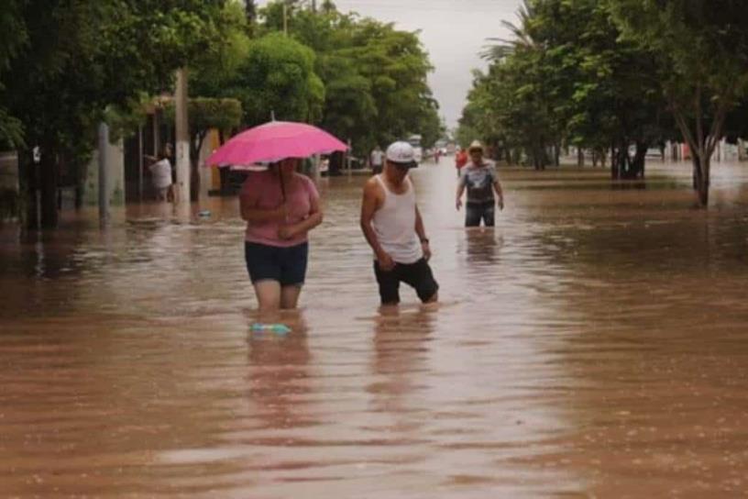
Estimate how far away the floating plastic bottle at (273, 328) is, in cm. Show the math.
Endpoints: (250, 326), (291, 330)
True span ≈ 30.3 cm
Span in the image = √((291 − 250)² + (330 − 326)²) = 41 px
Focal length ≈ 1720 px
Depth = focal length × true span / span in the image = 1720 × 30.3 / 41 = 1271.1 cm
